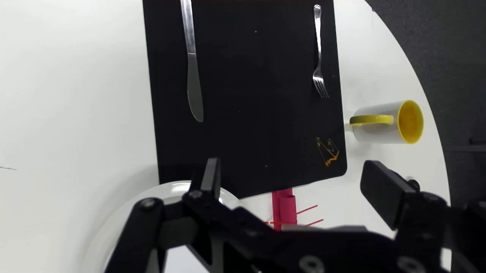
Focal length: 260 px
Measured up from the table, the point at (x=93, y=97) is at 0.0 centimetres.
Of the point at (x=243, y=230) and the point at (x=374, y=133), the point at (x=374, y=133) is lower.
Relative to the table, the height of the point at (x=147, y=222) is 27.3 centimetres.
